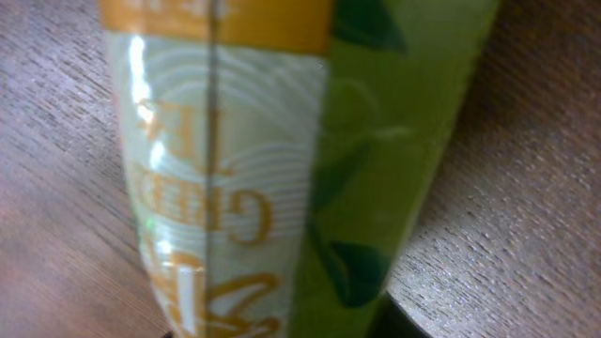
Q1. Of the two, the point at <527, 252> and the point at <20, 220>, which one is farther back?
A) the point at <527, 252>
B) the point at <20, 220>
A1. B

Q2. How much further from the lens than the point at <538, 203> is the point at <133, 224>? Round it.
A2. 2 inches

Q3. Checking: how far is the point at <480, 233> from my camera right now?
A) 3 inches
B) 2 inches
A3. A

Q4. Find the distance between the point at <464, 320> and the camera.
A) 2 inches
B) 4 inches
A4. B

